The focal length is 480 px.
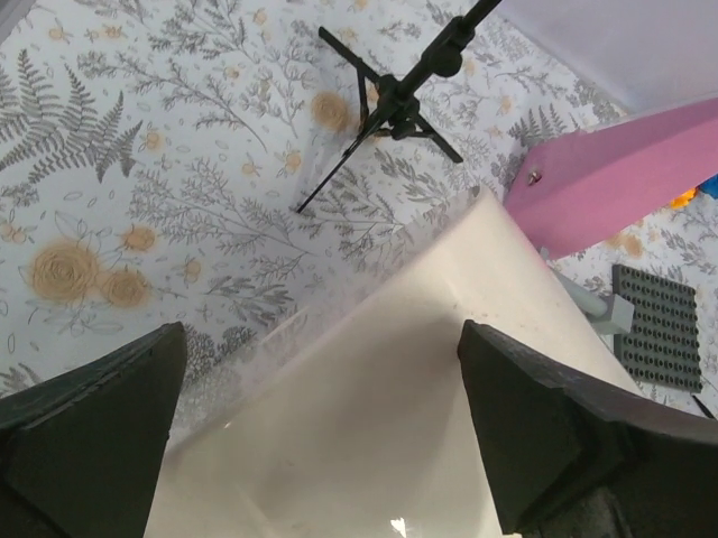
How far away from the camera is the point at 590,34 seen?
59.3 cm

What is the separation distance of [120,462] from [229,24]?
423 mm

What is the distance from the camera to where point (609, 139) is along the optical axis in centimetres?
44.3

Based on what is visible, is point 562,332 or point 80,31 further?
point 80,31

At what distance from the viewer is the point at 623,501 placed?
73 mm

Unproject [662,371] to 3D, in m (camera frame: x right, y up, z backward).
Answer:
(0.339, -0.115, -0.555)

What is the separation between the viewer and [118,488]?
96 millimetres

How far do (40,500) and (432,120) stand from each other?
486 millimetres

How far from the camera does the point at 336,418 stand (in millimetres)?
133

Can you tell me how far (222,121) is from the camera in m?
0.401

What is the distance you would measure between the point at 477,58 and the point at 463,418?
50.0 cm

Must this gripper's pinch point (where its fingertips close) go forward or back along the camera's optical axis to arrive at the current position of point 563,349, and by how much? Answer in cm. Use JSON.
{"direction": "forward", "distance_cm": 2.3}

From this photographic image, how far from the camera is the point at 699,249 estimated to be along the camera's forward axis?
25.54 inches

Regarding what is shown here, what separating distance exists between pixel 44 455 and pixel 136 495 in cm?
4.3

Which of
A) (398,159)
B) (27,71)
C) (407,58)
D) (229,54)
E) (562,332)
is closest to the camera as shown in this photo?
(562,332)

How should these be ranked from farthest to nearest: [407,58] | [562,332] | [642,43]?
1. [642,43]
2. [407,58]
3. [562,332]

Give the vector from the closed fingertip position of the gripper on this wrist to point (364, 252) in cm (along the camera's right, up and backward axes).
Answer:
(1.5, 3.5, -28.4)

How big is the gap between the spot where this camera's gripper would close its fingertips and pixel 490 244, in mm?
68

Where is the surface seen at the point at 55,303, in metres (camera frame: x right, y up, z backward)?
(-0.211, -0.024, -0.320)

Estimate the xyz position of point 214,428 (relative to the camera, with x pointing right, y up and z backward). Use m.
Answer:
(-0.037, -0.041, -0.122)

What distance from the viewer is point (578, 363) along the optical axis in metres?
0.172

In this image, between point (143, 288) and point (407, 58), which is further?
point (407, 58)

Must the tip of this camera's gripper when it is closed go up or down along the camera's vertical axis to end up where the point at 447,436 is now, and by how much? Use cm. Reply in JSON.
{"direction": "down", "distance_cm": 3.0}

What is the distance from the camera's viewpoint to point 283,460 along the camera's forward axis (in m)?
0.127

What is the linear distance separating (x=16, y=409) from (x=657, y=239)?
0.691 meters

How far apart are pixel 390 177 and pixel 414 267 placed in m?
0.323
